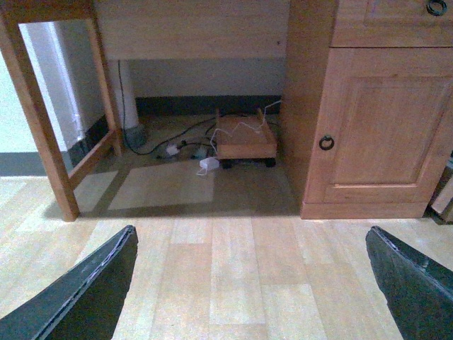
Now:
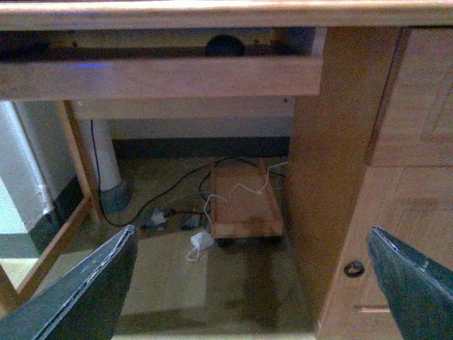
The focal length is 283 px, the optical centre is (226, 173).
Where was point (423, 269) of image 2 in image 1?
on the gripper
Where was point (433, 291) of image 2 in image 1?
on the gripper
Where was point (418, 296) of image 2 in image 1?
on the gripper
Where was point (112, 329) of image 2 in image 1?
on the gripper
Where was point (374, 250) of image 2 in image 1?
on the gripper
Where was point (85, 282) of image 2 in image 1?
on the gripper
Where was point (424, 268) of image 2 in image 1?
on the gripper
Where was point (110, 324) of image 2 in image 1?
on the gripper
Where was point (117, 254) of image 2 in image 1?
on the gripper
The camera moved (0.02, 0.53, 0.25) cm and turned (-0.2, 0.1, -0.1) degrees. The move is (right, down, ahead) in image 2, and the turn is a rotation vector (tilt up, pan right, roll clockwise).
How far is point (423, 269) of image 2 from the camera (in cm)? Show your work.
Match in image 1: it moves with the camera, so can't triangulate
Estimated depth: about 7.7 cm
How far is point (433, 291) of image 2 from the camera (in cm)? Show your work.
Match in image 1: it moves with the camera, so can't triangulate
Estimated depth: about 7.3 cm
